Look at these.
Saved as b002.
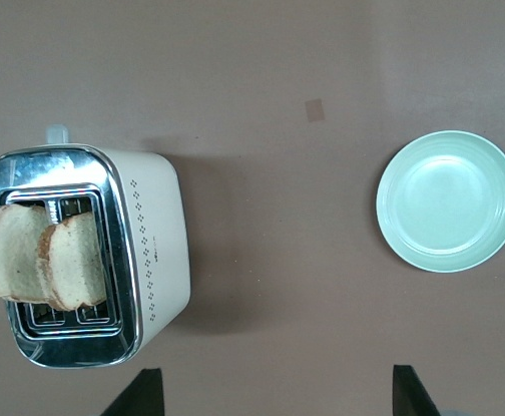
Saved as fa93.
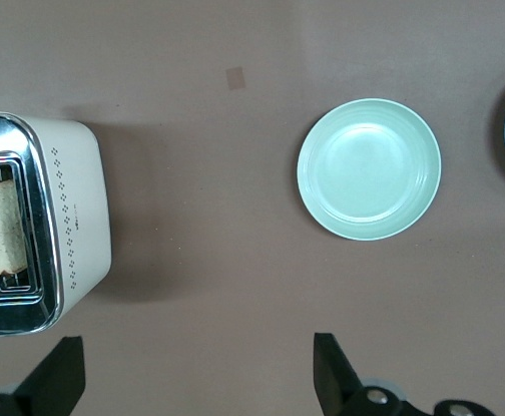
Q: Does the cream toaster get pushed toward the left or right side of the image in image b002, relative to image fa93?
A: Right
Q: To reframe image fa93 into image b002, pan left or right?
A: Left
